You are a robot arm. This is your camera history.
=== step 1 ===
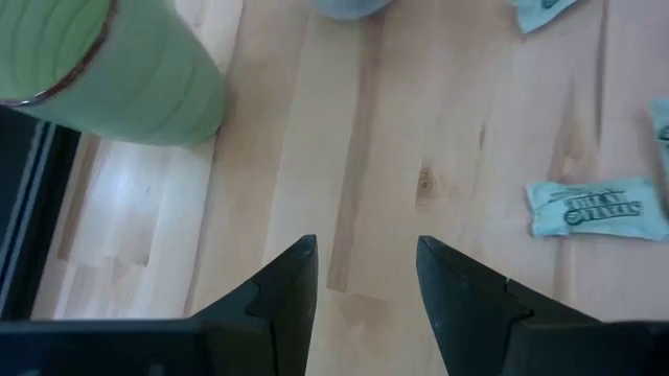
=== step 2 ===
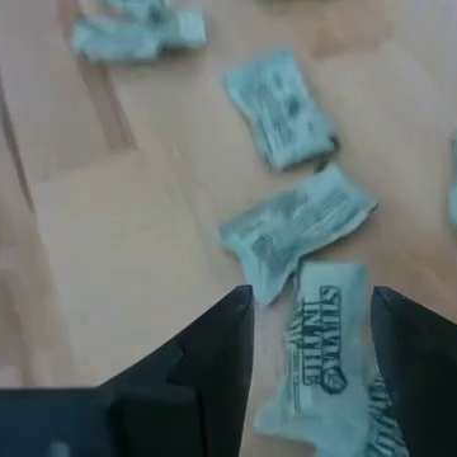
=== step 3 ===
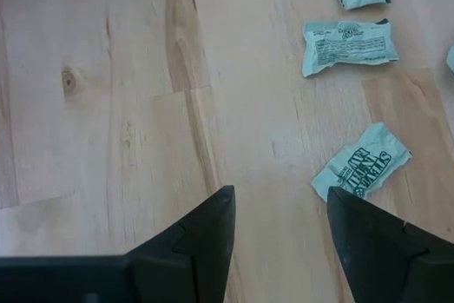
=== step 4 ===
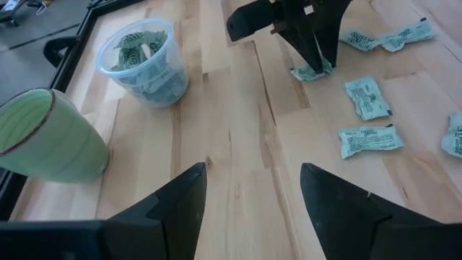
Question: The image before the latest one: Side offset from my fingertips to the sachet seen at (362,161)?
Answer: 4.7 centimeters right, approximately.

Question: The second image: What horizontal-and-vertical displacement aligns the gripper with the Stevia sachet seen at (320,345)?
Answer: Move the gripper 0.3 centimeters right and 2.0 centimeters down.

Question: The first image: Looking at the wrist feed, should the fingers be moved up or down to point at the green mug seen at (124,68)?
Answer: The gripper should go up.

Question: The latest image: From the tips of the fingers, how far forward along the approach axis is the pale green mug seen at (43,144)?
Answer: Around 10.8 centimeters to go.

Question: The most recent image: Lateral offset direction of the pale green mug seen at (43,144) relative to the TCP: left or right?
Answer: Left, no doubt.

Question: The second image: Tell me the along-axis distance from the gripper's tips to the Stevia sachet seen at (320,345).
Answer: Around 1.1 centimeters to go.

